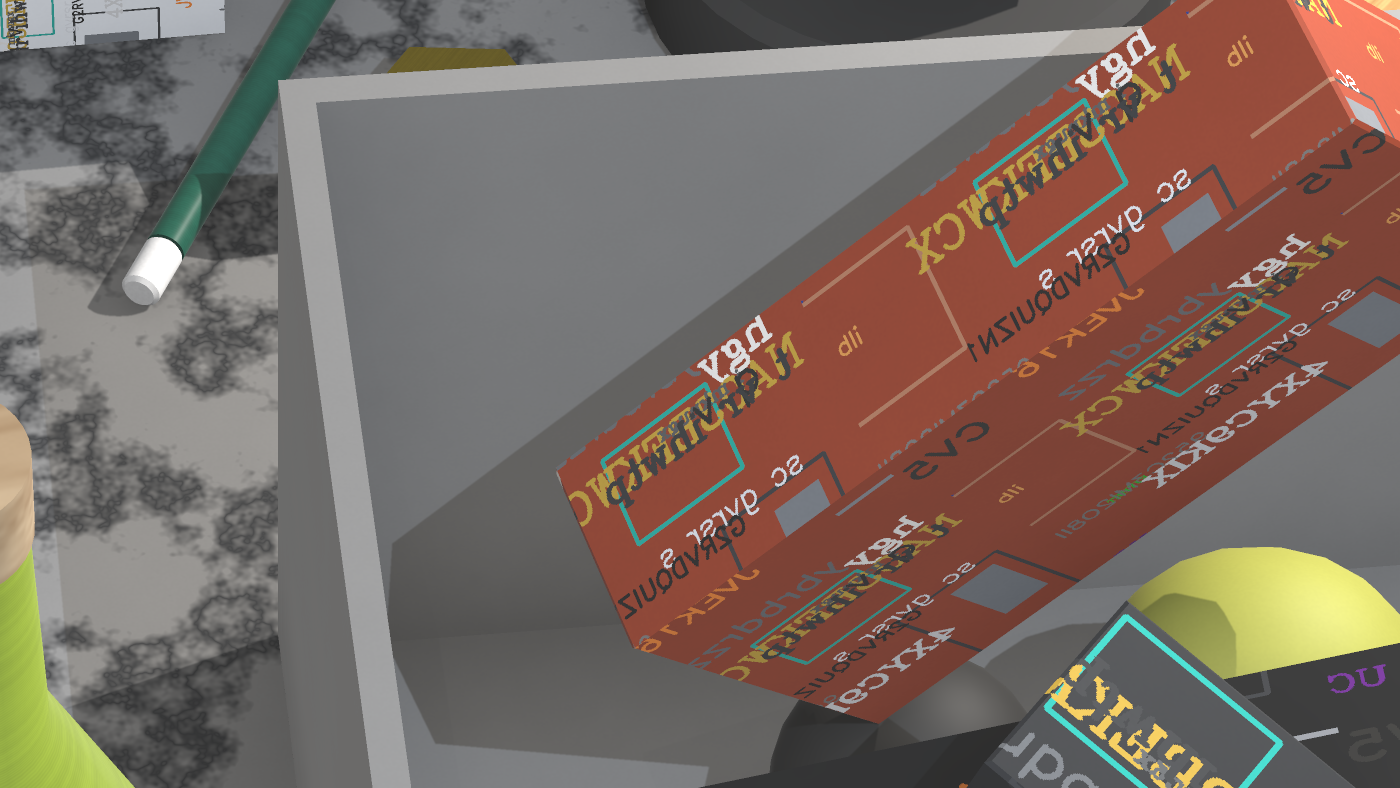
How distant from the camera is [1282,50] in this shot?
3.471 feet

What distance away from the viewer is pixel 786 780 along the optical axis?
1060 mm

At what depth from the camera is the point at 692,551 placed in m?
1.11

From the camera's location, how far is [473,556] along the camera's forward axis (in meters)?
1.26

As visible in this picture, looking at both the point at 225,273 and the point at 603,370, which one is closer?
the point at 603,370

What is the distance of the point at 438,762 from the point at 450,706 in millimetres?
16

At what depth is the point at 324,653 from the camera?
114.0 cm

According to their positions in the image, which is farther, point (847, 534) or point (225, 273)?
point (225, 273)

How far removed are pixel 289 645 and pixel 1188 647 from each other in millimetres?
214

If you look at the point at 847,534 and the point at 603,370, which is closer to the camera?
the point at 847,534

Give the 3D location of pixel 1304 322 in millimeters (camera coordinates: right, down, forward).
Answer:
(113, -13, 1104)

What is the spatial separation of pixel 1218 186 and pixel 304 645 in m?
0.24

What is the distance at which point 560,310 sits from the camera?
3.962ft

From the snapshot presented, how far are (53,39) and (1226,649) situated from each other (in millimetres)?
392

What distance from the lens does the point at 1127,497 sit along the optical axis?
3.730 feet

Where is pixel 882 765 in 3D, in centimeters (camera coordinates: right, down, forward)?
(3.3, 6.6, 105.7)

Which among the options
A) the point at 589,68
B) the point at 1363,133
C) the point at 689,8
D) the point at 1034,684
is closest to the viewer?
the point at 1363,133

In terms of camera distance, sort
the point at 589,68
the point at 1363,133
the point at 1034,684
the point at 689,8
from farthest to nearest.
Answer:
the point at 689,8 > the point at 1034,684 > the point at 589,68 > the point at 1363,133

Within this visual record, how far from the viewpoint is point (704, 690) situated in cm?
127.5

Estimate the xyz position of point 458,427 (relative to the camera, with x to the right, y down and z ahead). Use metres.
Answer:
(-0.050, 0.007, 1.230)

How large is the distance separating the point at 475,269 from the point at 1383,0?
1.074 ft

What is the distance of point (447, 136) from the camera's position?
1.17 m

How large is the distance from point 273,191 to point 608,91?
225mm
